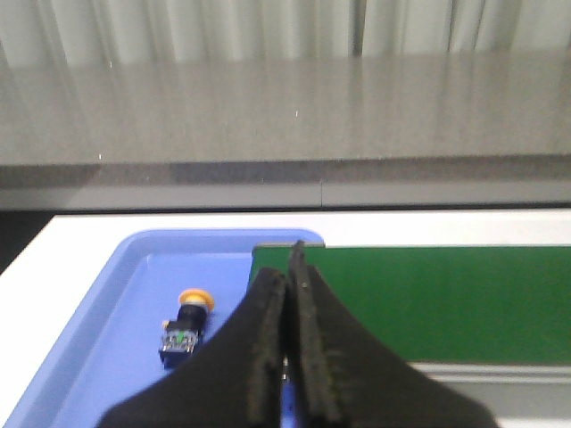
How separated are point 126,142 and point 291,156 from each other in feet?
0.901

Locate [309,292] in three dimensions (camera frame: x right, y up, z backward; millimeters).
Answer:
(5, -23, -100)

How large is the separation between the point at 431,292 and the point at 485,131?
0.354 meters

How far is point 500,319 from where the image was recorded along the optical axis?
37.6cm

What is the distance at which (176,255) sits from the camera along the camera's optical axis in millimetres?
582

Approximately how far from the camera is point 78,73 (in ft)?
3.733

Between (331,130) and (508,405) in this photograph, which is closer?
(508,405)

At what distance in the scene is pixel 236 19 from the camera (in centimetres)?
112.4

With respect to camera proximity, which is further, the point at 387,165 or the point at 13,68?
the point at 13,68

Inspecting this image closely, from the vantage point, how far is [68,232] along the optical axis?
650 millimetres

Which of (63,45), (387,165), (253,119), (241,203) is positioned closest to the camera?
(387,165)

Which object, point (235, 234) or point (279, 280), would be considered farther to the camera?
point (235, 234)

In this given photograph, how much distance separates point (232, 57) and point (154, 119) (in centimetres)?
46.0

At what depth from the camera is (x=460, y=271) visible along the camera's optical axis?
0.432 metres

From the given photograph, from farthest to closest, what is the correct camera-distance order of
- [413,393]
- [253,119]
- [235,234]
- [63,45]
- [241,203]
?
[63,45], [253,119], [241,203], [235,234], [413,393]

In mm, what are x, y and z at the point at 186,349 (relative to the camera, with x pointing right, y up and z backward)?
(-93, -144, -409)

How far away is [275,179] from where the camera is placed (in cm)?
62.9

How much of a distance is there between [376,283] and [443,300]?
0.061 metres

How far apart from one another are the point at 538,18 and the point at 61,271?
1187 millimetres

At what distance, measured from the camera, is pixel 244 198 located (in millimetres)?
656

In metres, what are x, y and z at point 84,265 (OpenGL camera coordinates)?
(-0.266, -0.093, -0.580)

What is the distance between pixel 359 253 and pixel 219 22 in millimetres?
882

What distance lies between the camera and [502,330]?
0.366 meters
